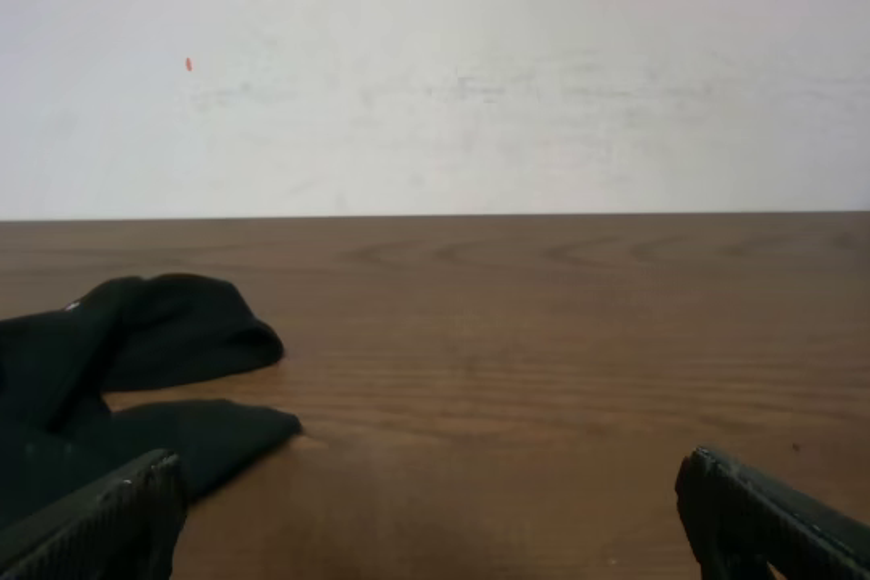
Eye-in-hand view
1. How far should the hand move laterally to line up with the dark garment seen at (21, 435)?
left: 19.8cm
2. How much more forward travel do the fingers need to be level with the dark garment seen at (21, 435)?
12.1cm
